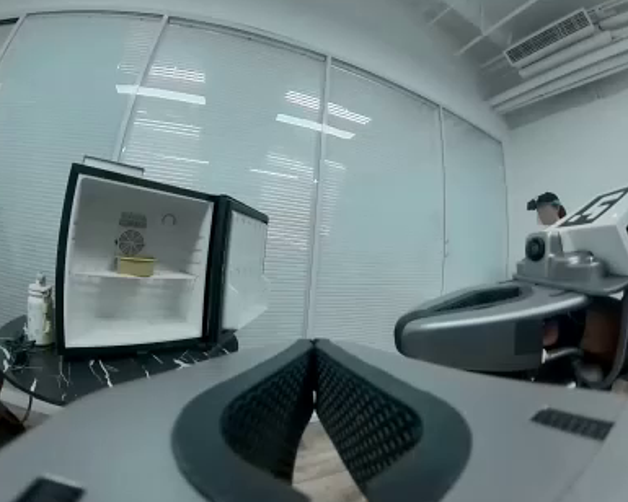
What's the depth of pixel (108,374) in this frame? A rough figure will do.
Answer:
0.46 m.
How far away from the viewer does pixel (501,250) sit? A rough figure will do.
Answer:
2.22 m.
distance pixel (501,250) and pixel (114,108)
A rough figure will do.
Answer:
3.34 m.
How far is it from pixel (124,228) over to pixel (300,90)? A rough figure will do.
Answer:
1.28 m.
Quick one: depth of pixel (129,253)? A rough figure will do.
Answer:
0.70 m.
